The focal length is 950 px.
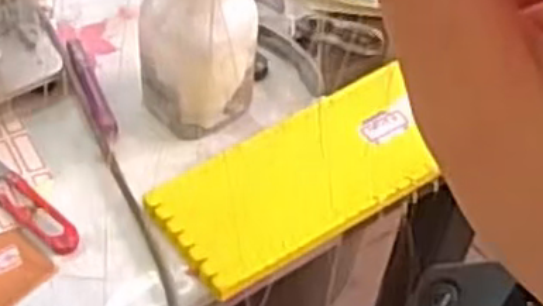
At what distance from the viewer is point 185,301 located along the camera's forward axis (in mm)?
518

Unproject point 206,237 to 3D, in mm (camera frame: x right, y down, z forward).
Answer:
(-37, 48, 532)

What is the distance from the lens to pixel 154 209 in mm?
546

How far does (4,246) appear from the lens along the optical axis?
533 mm

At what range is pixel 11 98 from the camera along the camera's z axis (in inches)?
23.32

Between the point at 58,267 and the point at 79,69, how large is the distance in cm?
14.4

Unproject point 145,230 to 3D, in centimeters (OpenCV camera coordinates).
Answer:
(-7.3, 4.5, 54.2)

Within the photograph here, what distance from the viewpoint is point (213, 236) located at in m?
0.53

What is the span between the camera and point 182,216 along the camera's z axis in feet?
1.77

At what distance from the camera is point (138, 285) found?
1.721ft

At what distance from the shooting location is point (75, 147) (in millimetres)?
586

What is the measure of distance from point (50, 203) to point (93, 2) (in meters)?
0.18

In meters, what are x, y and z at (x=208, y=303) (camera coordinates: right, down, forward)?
(-0.035, 0.083, 0.519)

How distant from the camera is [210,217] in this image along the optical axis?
0.54 metres
